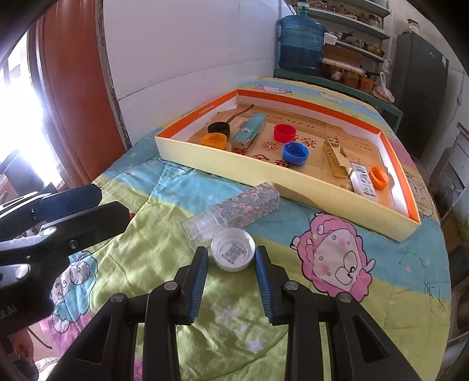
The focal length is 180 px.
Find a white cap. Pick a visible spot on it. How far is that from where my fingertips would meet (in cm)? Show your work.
Where the fingertips would meet: at (234, 254), depth ≈ 12.9 cm
White cap: at (233, 248), depth ≈ 12.3 cm
Forward = object depth - fingertip depth = 12.3 - 12.9 = -0.6 cm
Right of the fingertips ≈ 0.0 cm
Down from the fingertips ≈ -0.6 cm
Total distance = √(forward² + right² + down²) = √((-0.6)² + 0.0² + (-0.6)²) = 0.8 cm
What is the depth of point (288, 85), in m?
0.516
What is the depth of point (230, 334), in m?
0.091
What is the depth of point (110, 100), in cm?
17.4
